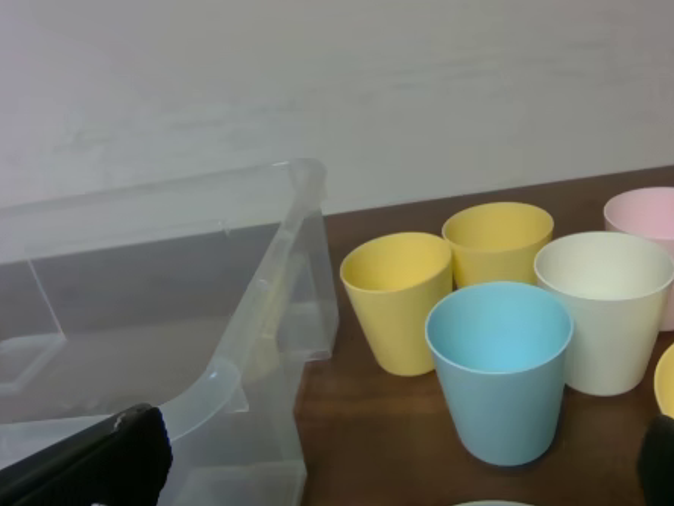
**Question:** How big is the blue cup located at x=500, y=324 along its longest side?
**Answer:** 9.8 centimeters

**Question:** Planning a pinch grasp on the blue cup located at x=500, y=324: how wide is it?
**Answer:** 6.1 centimeters

